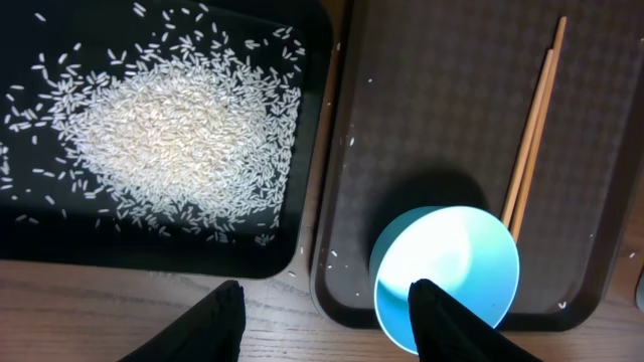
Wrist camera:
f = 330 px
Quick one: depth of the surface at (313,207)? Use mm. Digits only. 259
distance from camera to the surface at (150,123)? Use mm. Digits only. 221
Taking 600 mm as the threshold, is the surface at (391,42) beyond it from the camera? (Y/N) N.
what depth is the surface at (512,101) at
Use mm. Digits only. 279
